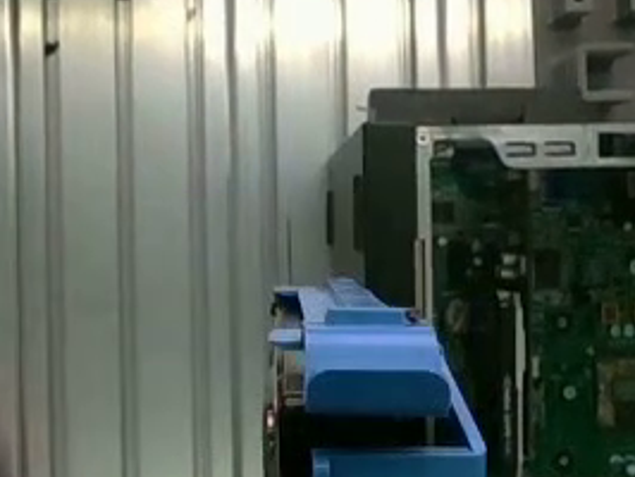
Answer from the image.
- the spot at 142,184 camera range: 53 cm.
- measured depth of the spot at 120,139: 53 cm.
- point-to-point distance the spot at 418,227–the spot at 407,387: 24 cm.
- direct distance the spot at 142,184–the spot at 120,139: 3 cm.
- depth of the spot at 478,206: 52 cm.
